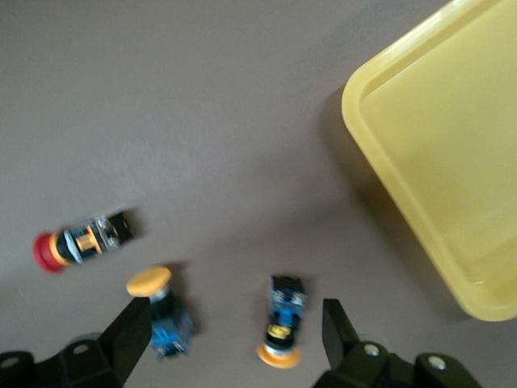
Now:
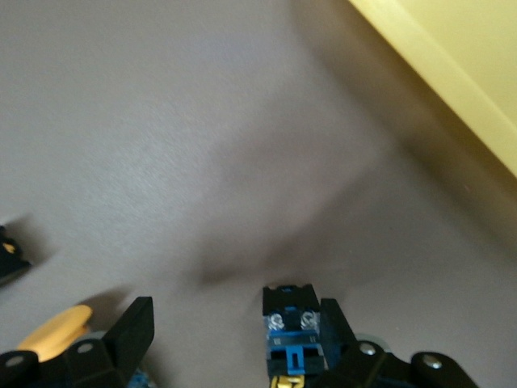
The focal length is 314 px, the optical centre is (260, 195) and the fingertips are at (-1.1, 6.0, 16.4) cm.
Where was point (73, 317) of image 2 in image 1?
[160, 274]
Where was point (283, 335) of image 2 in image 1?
[281, 303]
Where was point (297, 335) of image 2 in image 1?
[289, 304]
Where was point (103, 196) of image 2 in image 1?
[186, 202]
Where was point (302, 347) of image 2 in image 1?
[290, 311]
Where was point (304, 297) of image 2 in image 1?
[295, 284]
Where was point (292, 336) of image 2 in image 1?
[286, 304]
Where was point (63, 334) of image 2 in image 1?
[155, 284]
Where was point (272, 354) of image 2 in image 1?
[275, 313]
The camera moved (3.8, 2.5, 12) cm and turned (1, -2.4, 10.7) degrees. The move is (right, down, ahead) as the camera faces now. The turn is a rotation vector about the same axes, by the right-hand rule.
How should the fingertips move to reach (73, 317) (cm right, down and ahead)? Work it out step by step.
Match in image 1: (160, 274)
Lens distortion: small
Without the rotation = (160, 274) rotated by (-1, 2.4, -10.7) degrees = (190, 295)
Shift in x = 190 − 73 = 117 px
Pixels from centre = 190 − 260 = -70 px
Depth = (focal length × move right − pixels from centre × move ahead) / shift = (314 × 3.8 − (-70) × 12) / 117 = (1193.2 − (-840)) / 117 = 2033.2 / 117 = 17.4 cm
Right of the camera ≈ -10.5 cm
Down from the camera ≈ 6.9 cm
Offset = (right, down, depth) − fingertips = (-10.5, 6.9, 17.4) − (-1.1, 6.0, 16.4) = (-9.4, 0.9, 1.0) cm
Would closing now pinch that exact spot? no
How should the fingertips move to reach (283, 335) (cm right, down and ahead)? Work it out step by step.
Match in image 1: (281, 303)
Lens distortion: small
Without the rotation = (281, 303) rotated by (-1, 2.4, -10.7) degrees = (315, 303)
Shift in x = 315 − 283 = 32 px
Pixels from centre = 315 − 260 = 55 px
Depth = (focal length × move right − pixels from centre × move ahead) / shift = (314 × 3.8 − 55 × 12) / 32 = (1193.2 − 660) / 32 = 533.2 / 32 = 16.7 cm
Right of the camera = (x − centre x) × depth / focal length = (283 − 260) × 16.7 / 314 = 1.2 cm
Down from the camera = (y − centre y) × depth / focal length = (335 − 195) × 16.7 / 314 = 7.4 cm
Offset = (right, down, depth) − fingertips = (1.2, 7.4, 16.7) − (-1.1, 6.0, 16.4) = (2.3, 1.4, 0.3) cm
Would closing now pinch that exact spot? maybe
